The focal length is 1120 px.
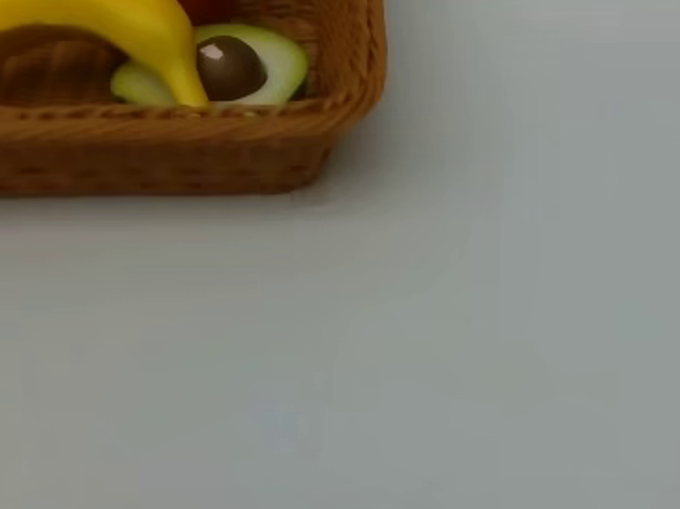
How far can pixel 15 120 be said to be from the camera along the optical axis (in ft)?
1.505

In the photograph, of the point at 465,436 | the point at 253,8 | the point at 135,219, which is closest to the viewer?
the point at 465,436

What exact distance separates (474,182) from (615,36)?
14.0 cm

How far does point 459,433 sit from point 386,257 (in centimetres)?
9.7

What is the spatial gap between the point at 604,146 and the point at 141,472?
0.877 feet

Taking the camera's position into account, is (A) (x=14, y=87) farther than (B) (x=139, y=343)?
Yes

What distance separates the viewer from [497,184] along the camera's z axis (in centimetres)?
51.7

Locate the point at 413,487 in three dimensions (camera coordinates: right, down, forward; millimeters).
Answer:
(26, 84, 401)

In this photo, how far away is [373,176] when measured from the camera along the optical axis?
0.522 metres

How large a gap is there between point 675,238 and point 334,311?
15.4 centimetres

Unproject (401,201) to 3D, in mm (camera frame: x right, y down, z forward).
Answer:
(28, -24, 511)

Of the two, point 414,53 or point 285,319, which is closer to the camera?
point 285,319

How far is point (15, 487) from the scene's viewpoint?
40.6 centimetres

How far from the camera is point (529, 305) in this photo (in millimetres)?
463

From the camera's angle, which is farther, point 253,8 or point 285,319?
point 253,8

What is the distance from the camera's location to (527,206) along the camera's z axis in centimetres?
50.6

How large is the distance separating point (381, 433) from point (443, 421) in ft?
0.079

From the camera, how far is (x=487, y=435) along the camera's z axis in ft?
1.367

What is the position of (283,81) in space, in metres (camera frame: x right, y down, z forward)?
(-0.026, -0.081, 0.537)

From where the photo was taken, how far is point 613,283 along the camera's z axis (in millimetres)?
471

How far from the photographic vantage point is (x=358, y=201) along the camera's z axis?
1.677ft

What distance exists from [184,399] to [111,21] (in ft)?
0.574

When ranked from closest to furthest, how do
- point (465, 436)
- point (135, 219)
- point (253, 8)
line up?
1. point (465, 436)
2. point (135, 219)
3. point (253, 8)
